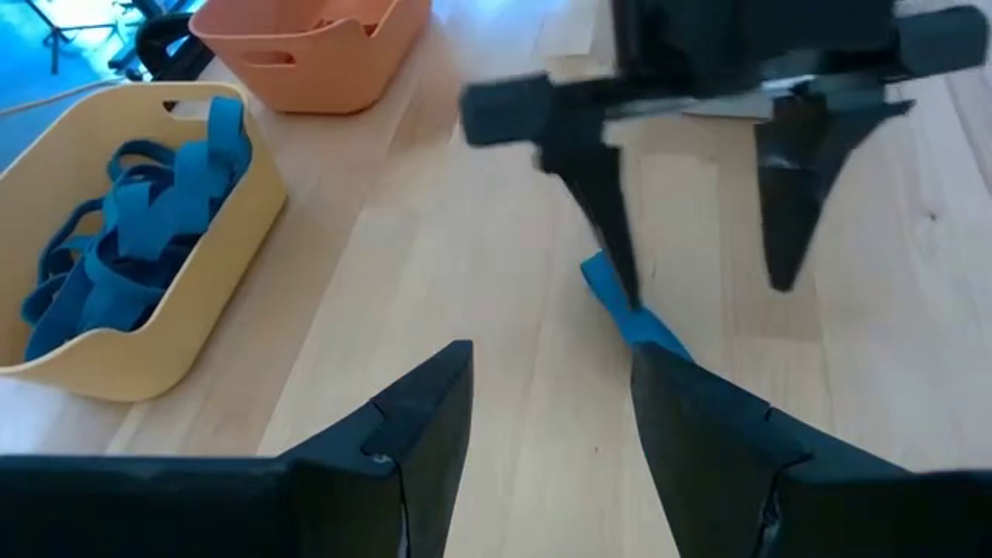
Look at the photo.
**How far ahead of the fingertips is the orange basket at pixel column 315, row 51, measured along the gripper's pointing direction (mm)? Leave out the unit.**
296

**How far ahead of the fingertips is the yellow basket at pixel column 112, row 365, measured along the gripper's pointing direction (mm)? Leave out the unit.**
124

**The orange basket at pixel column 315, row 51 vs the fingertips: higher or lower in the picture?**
higher

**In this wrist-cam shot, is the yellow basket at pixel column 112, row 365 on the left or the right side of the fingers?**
left

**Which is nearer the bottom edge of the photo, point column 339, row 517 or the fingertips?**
point column 339, row 517

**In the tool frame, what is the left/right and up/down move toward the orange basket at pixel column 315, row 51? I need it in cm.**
14.4 left and 9.0 up

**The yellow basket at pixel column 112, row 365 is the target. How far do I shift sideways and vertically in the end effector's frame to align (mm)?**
206 left and 68 down

